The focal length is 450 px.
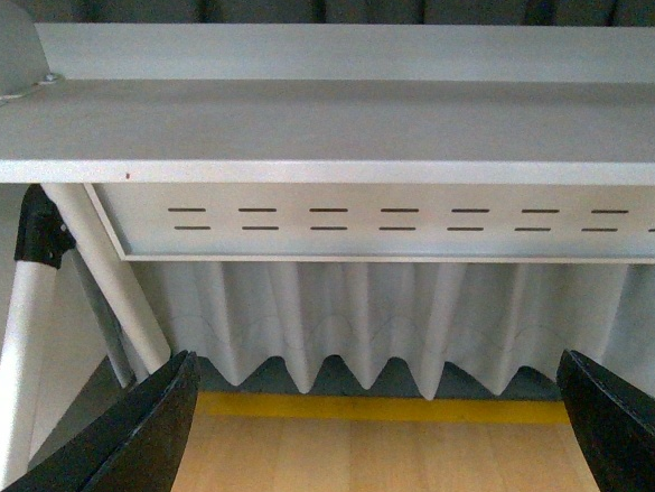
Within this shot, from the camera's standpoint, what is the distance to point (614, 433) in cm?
7.9

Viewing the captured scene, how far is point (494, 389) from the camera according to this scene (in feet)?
2.33

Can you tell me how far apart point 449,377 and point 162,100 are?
2.067ft

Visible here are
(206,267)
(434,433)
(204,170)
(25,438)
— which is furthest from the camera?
(434,433)

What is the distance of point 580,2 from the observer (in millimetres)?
526

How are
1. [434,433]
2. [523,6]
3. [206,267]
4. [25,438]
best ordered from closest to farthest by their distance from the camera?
[25,438] → [523,6] → [206,267] → [434,433]

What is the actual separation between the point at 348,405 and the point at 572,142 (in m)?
0.61

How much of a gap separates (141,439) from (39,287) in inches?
19.92

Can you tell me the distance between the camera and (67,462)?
66mm

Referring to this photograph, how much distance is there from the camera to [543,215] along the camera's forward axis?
21.34 inches

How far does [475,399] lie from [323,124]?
58.7cm

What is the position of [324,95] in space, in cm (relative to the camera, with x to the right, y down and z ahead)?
(-0.4, -15.8, 47.6)

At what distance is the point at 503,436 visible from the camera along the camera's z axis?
0.76m

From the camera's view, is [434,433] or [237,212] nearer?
[237,212]

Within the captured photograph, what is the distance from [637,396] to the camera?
7.9 cm

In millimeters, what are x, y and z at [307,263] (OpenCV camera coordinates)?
(-30, 27, 668)

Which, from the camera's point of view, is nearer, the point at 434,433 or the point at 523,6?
the point at 523,6

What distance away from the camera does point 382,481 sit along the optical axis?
68.1 centimetres

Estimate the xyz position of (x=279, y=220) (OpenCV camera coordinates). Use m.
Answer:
(-0.059, -0.032, 0.555)

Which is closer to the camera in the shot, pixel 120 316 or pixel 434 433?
pixel 120 316

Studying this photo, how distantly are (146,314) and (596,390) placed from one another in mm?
643

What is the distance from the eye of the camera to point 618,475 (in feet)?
0.26

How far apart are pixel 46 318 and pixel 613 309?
737 millimetres
